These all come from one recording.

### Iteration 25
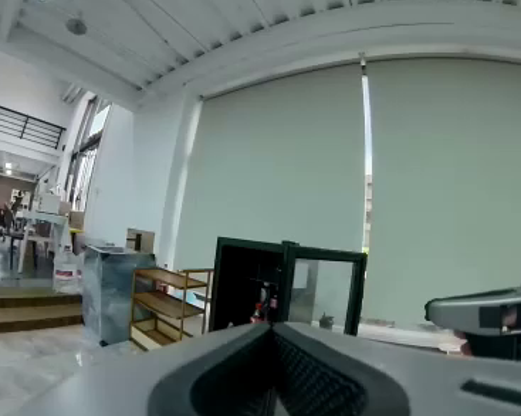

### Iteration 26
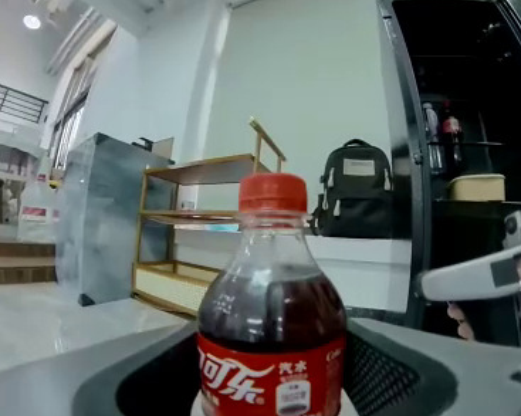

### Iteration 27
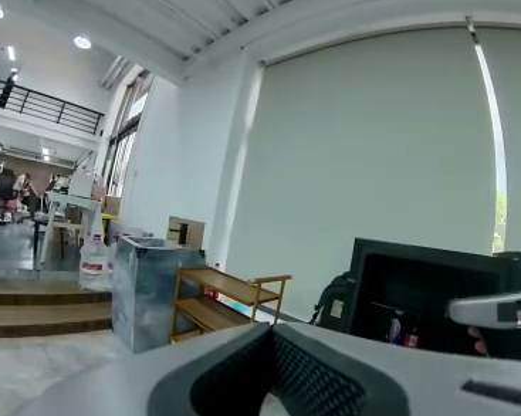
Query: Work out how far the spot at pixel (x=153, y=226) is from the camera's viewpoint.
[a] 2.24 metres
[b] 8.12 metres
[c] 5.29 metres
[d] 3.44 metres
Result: a
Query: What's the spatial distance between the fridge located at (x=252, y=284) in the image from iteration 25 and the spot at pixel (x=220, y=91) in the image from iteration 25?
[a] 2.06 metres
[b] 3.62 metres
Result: a
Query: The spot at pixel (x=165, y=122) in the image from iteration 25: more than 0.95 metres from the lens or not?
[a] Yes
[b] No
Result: a
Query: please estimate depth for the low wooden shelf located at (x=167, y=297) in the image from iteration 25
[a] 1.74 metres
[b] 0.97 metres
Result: a
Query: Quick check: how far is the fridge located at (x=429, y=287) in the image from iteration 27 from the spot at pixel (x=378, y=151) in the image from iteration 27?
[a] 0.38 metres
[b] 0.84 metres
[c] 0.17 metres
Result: b
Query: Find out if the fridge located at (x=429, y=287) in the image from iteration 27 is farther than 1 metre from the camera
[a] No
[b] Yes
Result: a
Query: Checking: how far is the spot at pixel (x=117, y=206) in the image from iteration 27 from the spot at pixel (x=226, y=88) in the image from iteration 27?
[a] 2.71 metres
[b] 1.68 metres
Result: a
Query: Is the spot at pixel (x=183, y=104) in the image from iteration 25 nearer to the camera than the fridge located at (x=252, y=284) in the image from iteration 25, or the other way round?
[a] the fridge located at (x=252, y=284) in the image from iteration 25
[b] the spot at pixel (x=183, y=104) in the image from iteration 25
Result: a
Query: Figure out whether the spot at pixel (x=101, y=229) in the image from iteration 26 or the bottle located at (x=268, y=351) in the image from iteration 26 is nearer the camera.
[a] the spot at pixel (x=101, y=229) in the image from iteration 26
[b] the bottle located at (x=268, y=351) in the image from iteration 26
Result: b
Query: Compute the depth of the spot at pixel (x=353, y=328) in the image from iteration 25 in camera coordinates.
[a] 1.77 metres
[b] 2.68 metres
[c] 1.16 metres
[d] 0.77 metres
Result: d
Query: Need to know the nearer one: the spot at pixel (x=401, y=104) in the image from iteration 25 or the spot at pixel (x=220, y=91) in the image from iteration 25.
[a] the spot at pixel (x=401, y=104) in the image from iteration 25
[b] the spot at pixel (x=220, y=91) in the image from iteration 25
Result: a
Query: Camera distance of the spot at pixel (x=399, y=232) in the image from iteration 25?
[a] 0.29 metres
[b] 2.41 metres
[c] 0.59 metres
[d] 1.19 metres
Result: d
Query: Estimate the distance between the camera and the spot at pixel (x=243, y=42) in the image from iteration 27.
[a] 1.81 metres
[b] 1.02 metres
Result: a
